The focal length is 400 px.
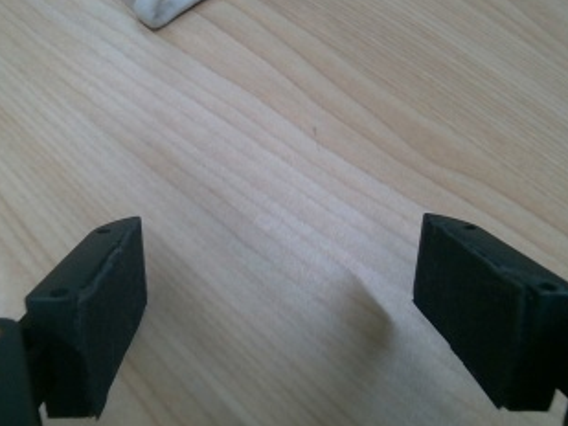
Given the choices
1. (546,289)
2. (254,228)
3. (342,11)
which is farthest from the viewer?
(342,11)

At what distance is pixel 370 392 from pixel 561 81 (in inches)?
6.18

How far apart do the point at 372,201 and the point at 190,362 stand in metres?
0.074

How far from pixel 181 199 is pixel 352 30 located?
0.104 meters

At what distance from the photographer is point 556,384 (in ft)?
0.230

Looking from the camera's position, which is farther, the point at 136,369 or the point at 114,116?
the point at 114,116

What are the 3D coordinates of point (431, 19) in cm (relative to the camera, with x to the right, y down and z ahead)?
(6.4, -8.5, 18.0)

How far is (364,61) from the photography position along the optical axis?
0.159 metres

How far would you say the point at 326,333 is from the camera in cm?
11.1

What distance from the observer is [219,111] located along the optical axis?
13.4 centimetres

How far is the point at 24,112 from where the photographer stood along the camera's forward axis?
4.64 inches

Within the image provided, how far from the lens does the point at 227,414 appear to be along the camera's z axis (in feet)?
0.316

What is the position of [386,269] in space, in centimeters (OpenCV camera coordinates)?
(3.0, 1.7, 12.3)

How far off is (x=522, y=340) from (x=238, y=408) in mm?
64

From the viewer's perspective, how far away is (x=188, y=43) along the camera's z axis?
0.144 m

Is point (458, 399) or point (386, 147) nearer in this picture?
point (458, 399)

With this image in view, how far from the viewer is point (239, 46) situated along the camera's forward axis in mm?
149
